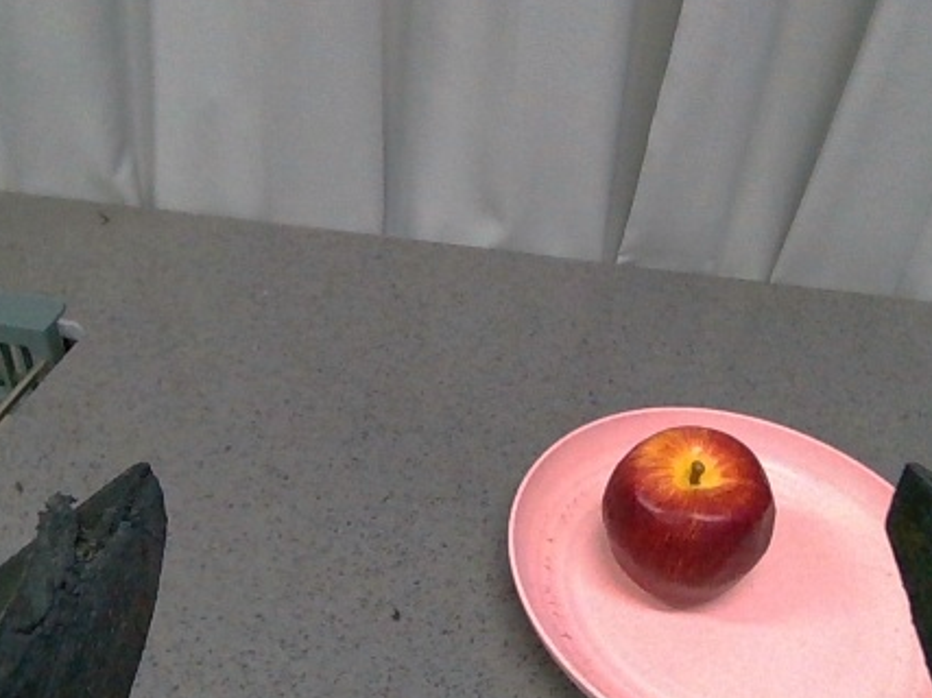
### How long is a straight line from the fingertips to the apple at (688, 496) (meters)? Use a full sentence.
The straight-line distance between the gripper tips and the apple at (688, 496) is 0.322 meters.

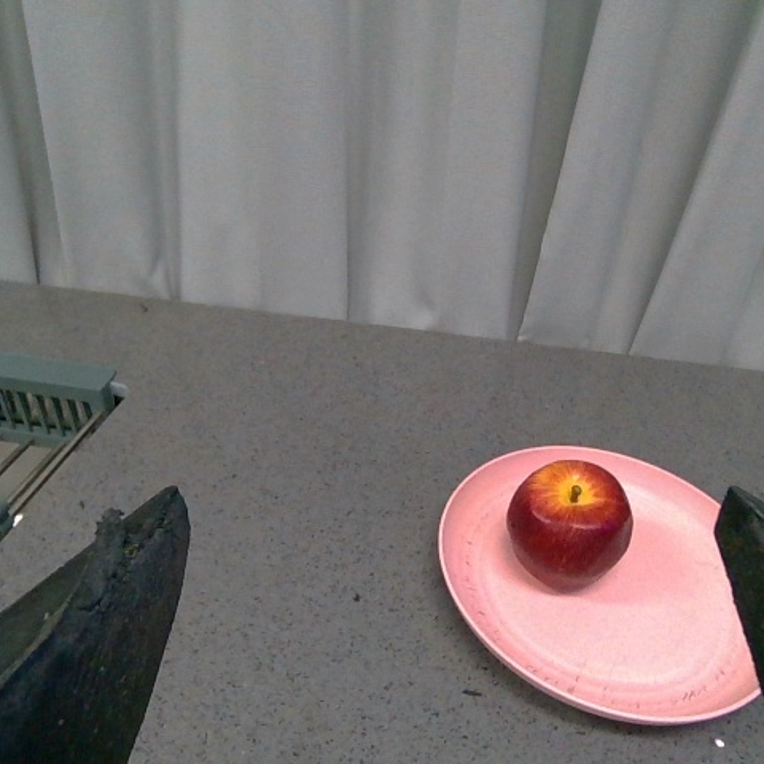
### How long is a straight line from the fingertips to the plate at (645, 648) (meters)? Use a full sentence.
The straight-line distance between the gripper tips and the plate at (645, 648) is 0.362 meters.

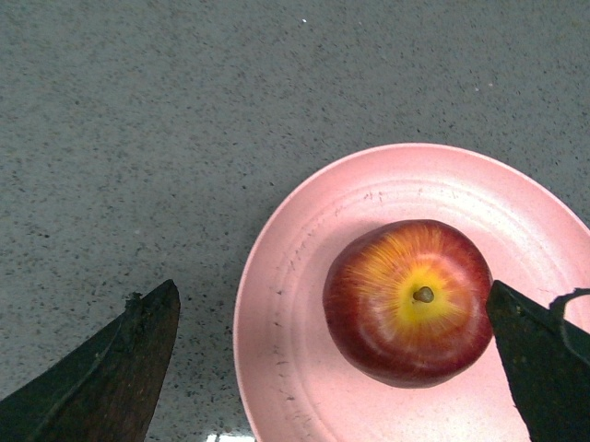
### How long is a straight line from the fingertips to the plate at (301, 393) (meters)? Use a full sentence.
The straight-line distance between the gripper tips and the plate at (301, 393) is 0.123 meters.

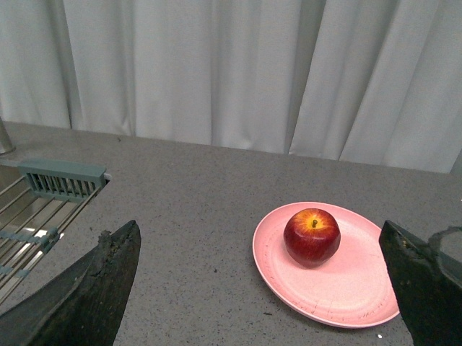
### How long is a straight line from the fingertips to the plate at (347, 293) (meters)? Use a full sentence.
The straight-line distance between the gripper tips and the plate at (347, 293) is 0.362 meters.

